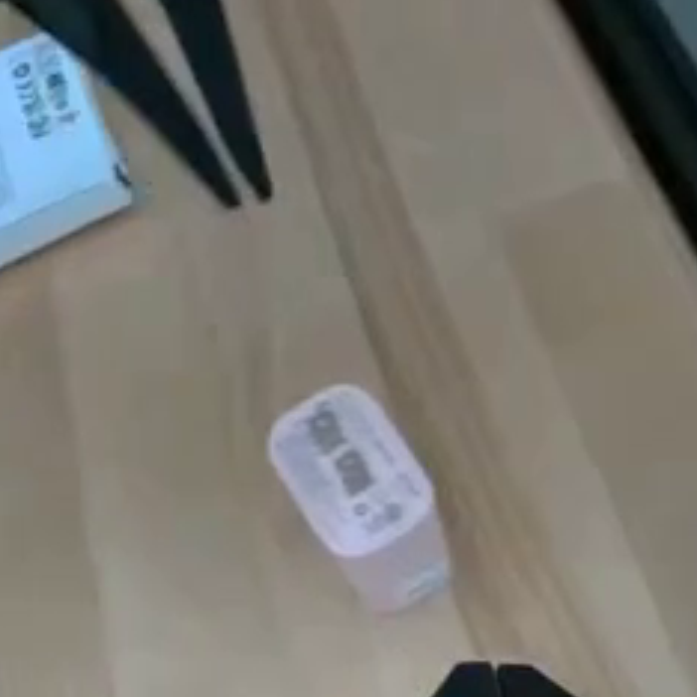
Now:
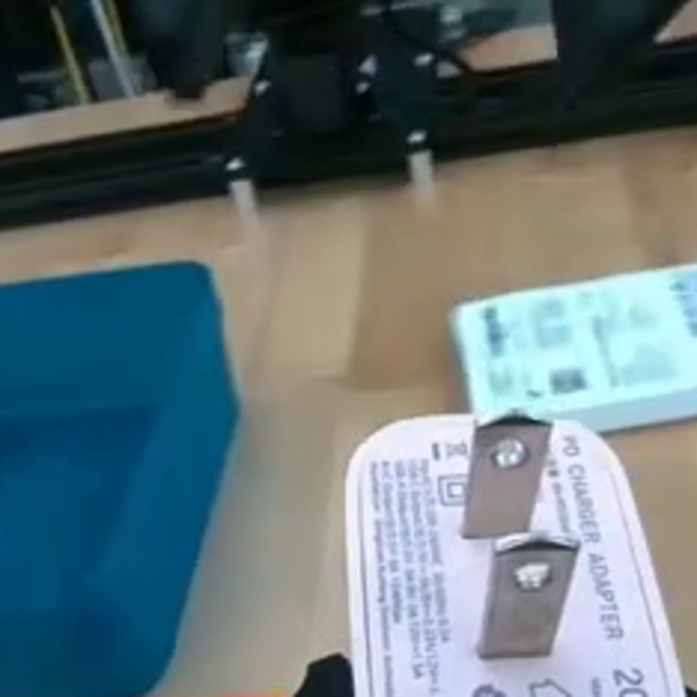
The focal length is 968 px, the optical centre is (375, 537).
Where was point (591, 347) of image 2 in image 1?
out of view
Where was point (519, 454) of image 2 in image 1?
moved
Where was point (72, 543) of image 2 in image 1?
out of view
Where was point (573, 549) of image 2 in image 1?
moved
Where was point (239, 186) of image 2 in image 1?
out of view
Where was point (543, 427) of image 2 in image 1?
moved
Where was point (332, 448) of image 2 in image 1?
out of view
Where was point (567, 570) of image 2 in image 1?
moved
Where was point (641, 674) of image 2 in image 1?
moved
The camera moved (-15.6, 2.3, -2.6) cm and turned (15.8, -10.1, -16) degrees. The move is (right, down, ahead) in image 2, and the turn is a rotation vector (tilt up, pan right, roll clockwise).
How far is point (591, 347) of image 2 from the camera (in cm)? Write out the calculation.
Match in image 1: out of view, so can't triangulate
Depth by eye ≈ 39.8 cm
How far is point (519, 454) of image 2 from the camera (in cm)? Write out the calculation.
Match in image 1: it moved, so can't triangulate
Depth by eye ≈ 8.6 cm
